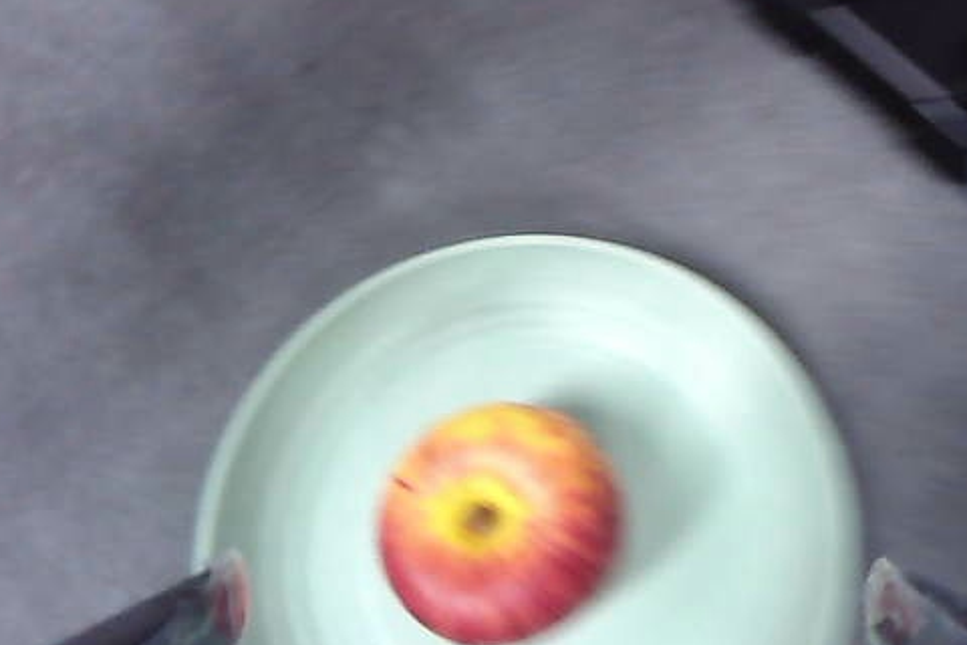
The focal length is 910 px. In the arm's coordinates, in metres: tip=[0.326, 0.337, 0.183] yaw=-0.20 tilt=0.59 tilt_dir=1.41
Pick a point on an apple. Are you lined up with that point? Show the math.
Apple: pixel (500, 504)
Spot straight below the gripper: (570, 598)
Error right in the image ~ -0.018 m
Error up in the image ~ 0.023 m
Image right, in the arm's axes = (cos(yaw), sin(yaw)) = (cos(-0.20), sin(-0.20)) = (0.980, -0.199)
Image up, in the arm's axes = (-sin(yaw), cos(yaw)) = (0.199, 0.980)
Move = error right * image right + error up * image up = -0.018 * (0.980, -0.199) + 0.023 * (0.199, 0.980) = (-0.013, 0.026) m
Target = tip + move = (0.326, 0.337) + (-0.013, 0.026) = (0.313, 0.363) m
Distance to move = sqrt((-0.013)**2 + 0.026**2) = 0.029 m
Lined up (within 0.02 m)? 0.029 >= 0.02, so no
